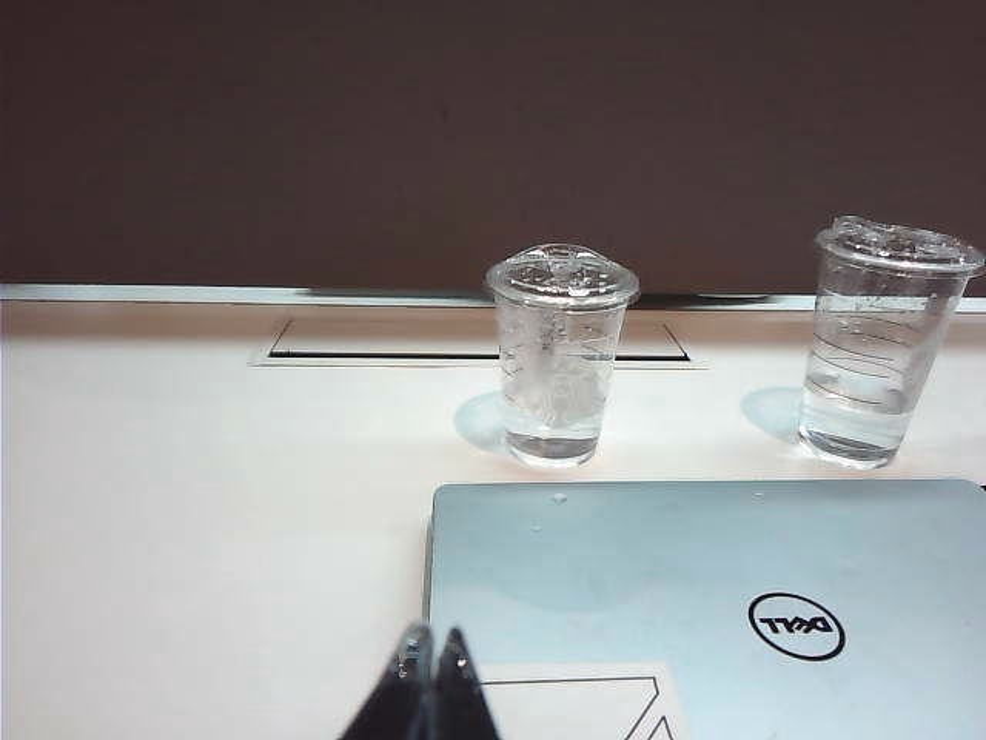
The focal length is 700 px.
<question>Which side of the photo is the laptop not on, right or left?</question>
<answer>Left.</answer>
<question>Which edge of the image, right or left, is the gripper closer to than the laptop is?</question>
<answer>Left.</answer>
